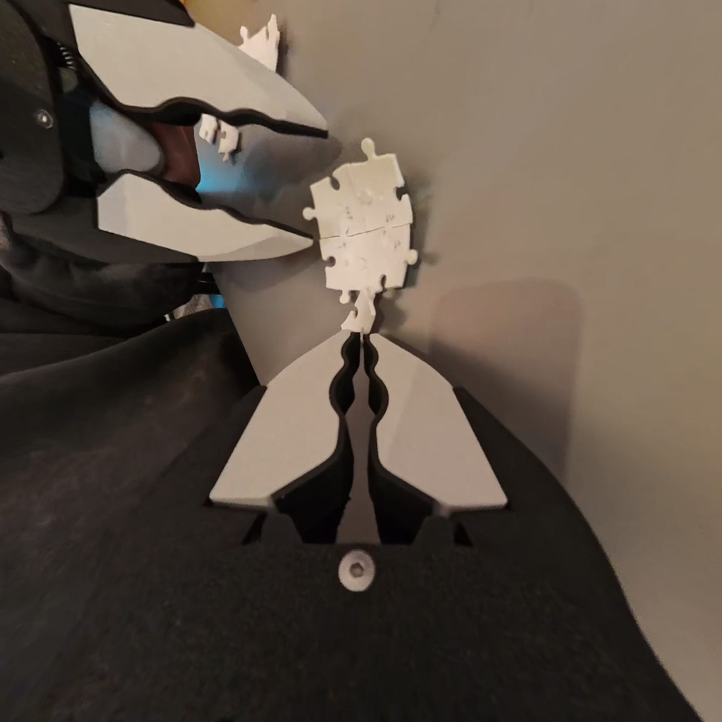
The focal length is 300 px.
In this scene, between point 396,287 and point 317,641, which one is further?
point 396,287

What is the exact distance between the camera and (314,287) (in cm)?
18.0

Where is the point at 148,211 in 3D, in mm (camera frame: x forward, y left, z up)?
(133, 93, 66)

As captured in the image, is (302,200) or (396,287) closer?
(396,287)

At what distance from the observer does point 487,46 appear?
102mm

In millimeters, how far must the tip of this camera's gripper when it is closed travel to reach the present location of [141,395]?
185

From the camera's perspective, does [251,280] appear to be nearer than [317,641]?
No

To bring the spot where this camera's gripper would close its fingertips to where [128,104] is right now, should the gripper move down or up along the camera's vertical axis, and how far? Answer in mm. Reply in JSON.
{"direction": "up", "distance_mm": 89}

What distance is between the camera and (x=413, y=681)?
0.127 ft

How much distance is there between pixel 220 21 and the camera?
219mm

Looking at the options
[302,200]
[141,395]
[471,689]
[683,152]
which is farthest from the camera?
[141,395]

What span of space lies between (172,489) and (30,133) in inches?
5.86

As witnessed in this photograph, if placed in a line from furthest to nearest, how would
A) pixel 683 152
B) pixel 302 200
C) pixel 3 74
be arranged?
pixel 302 200 → pixel 3 74 → pixel 683 152

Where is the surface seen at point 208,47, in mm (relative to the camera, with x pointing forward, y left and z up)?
(113, 57, 117)

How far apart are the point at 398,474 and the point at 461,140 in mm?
119

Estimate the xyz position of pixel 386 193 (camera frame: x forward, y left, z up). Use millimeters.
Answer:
(129, -11, 71)

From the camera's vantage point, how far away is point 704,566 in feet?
0.262

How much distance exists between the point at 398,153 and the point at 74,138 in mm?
132

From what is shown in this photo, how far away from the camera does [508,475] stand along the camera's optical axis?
0.225 feet

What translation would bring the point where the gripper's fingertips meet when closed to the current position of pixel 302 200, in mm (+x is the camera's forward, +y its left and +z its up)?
(36, 34, 84)

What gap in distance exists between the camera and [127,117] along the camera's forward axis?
0.134 metres

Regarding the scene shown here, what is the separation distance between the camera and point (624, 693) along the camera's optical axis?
0.038m

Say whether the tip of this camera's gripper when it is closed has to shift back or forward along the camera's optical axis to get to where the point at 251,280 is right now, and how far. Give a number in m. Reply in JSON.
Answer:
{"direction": "forward", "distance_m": 0.087}

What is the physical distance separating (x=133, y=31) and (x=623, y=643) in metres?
0.211

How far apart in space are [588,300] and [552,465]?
5.5 centimetres

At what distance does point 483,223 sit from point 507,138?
2.6cm

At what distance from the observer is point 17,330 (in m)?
0.233
